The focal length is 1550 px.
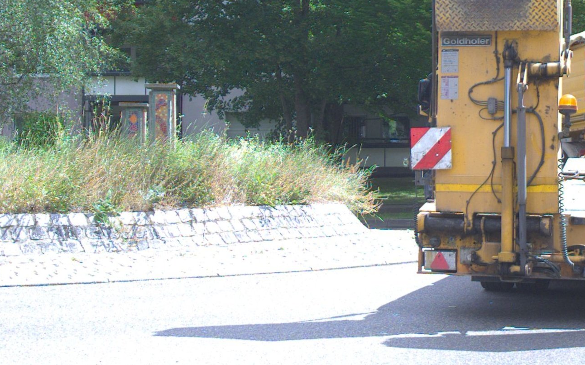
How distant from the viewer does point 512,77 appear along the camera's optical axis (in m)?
10.1

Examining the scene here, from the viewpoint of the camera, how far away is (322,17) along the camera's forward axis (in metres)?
36.6

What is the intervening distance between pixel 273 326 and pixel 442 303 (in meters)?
1.74

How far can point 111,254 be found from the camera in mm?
14574

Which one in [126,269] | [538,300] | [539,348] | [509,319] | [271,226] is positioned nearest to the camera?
[539,348]

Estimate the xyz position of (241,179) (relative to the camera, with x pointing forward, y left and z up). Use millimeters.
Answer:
(16628, 545, 27)

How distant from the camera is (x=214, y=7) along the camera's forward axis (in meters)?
35.8

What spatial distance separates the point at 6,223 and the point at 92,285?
2.34 metres

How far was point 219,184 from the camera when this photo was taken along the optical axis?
16.1 meters

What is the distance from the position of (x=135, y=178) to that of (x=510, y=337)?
641 centimetres

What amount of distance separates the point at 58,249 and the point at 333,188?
420 centimetres

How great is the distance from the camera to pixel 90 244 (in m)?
14.8

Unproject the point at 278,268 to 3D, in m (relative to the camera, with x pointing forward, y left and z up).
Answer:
(13.75, 0.12, -0.75)

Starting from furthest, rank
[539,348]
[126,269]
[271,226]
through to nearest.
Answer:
[271,226] → [126,269] → [539,348]

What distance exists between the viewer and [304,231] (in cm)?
1680

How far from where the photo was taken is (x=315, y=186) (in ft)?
57.3

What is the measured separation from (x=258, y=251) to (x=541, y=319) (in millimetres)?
5011

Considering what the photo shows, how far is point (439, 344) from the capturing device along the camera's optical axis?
9721 millimetres

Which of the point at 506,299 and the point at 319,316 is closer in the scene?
the point at 319,316

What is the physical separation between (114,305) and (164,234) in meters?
3.94

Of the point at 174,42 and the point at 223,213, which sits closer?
the point at 223,213

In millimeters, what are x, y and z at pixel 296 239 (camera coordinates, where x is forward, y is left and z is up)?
(16526, -40, -603)
